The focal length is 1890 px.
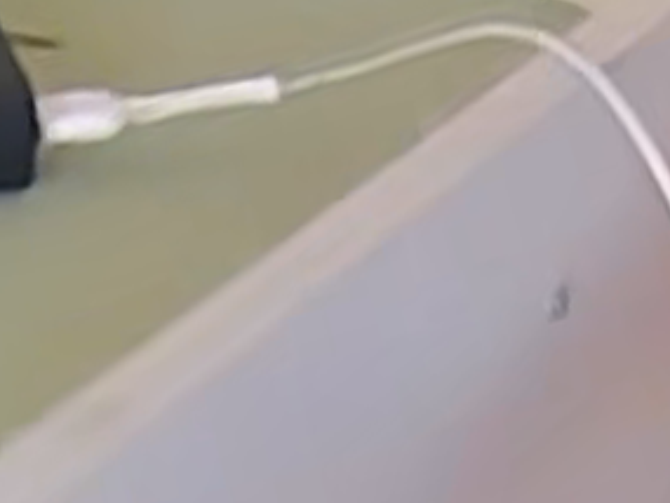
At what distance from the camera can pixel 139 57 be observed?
1.816ft

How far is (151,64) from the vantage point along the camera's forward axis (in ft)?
1.81

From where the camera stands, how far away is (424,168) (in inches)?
13.20

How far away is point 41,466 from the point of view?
25.0cm

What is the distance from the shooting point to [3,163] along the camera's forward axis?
16.04 inches

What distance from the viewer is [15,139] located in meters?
0.41

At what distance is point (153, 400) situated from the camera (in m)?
0.27

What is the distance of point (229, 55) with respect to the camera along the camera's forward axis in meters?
0.55
